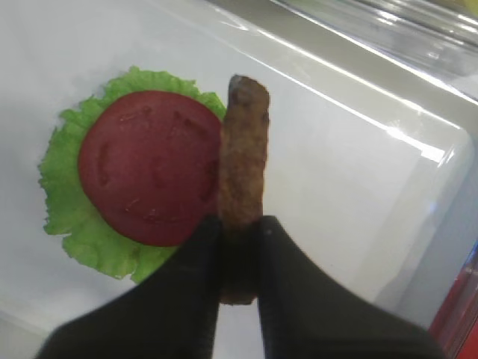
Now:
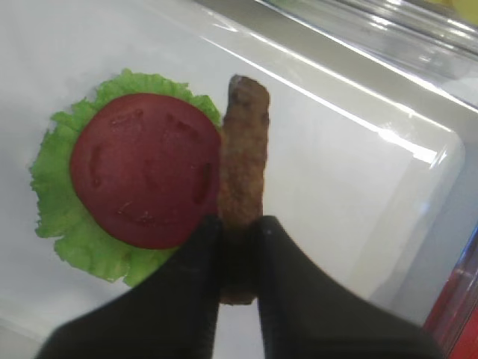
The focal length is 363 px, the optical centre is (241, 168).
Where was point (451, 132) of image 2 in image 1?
[460, 129]
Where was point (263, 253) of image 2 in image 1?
on the gripper
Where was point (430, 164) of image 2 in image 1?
[438, 163]
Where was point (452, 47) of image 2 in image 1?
[462, 43]
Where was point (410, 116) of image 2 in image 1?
[419, 113]
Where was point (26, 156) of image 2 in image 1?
[34, 154]
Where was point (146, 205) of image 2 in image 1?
[153, 202]
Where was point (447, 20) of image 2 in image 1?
[457, 16]
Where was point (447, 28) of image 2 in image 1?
[456, 24]
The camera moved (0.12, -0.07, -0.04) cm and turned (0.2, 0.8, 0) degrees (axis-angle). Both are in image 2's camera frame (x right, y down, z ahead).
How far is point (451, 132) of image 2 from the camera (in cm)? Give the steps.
Same point in image 1: (460, 129)
Lens distortion: small
With the camera's turn undone = (460, 129) rotated by (-0.2, -0.8, 0) degrees = (453, 131)
Disparity in x = 453 − 451 = 2 px, too small to triangulate
Depth ≈ 23.4 cm
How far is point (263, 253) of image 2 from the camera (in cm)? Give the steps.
Same point in image 1: it moves with the camera, so can't triangulate
Depth ≈ 9.7 cm
